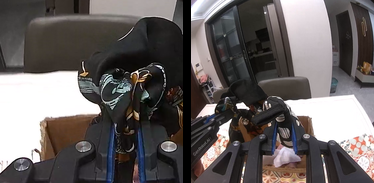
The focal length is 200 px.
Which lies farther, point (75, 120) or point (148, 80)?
point (75, 120)

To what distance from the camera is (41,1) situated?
107.55 inches

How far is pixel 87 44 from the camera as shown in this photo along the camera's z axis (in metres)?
0.543

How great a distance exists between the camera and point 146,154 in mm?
75

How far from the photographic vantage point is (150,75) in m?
0.098

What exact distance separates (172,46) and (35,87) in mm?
415

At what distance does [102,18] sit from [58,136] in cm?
38.4

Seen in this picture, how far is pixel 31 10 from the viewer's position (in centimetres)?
247.7

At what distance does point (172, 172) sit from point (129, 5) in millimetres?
1292

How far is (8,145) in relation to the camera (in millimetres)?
374

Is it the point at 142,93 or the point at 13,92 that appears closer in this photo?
the point at 142,93

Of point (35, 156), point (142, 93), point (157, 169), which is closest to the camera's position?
point (157, 169)

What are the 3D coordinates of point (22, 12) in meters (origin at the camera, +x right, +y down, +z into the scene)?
(-0.964, -1.008, 2.459)

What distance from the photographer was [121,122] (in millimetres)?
93

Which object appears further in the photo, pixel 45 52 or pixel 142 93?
pixel 45 52

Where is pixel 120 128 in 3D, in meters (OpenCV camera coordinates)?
(0.013, 0.018, 0.095)

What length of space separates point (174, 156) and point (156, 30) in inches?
3.25

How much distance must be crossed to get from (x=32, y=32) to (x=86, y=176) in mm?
511

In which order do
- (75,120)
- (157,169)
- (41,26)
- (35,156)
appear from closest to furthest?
(157,169) < (75,120) < (35,156) < (41,26)

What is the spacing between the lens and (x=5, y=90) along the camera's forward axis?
47.9 centimetres

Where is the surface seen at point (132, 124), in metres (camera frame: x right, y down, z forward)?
(0.019, 0.016, 0.095)

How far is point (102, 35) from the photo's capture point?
21.13 inches

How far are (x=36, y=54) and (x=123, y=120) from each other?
0.491 meters
